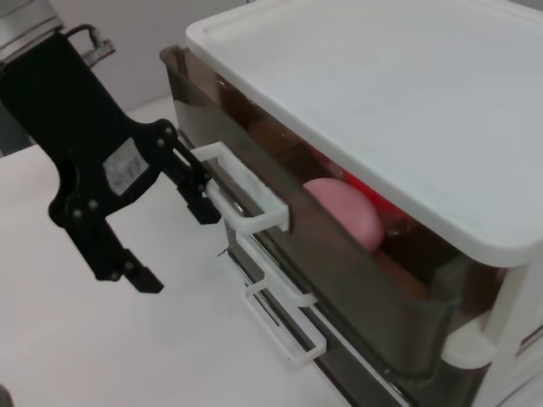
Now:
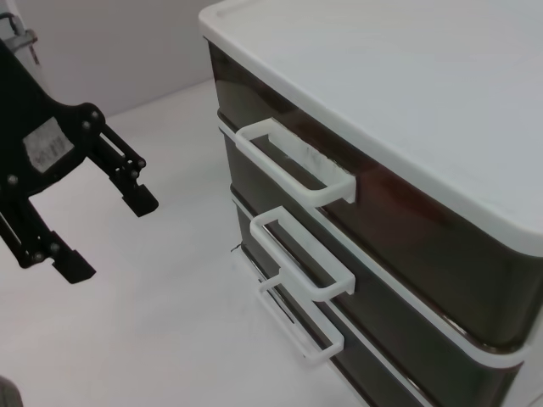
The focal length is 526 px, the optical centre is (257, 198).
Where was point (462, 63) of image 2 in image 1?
[435, 82]
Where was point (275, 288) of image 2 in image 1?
[260, 292]
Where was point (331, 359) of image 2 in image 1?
[314, 360]
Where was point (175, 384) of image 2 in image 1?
[164, 386]
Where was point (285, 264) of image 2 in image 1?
[269, 270]
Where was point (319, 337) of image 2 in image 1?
[303, 340]
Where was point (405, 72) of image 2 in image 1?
[381, 91]
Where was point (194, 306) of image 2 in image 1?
[182, 310]
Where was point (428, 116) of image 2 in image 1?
[402, 135]
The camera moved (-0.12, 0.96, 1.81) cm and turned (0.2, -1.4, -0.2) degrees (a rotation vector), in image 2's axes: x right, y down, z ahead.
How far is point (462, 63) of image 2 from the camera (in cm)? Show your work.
In image 1: (435, 82)
Lens distortion: small
With the camera's turn undone = (435, 82) rotated by (-0.2, 1.4, 0.2) degrees = (450, 84)
Disparity in y = 84 - 63 = 21 px
Pixels from centre = 84 - 198 = -114 px
Depth = (focal length × move down - pixels from centre × move ahead) / disparity = (526 × 0.96 - (-114) × 1.81) / 21 = (504.96 - (-206.34)) / 21 = 711.3 / 21 = 33.9 cm
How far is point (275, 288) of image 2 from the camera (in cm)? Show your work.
In image 1: (260, 292)
Lens distortion: small
With the camera's turn undone = (260, 292) rotated by (-0.2, 1.4, 0.2) degrees = (273, 294)
Disparity in y = 294 - 288 = 6 px, too small to triangulate
Estimated depth ≈ 55.4 cm
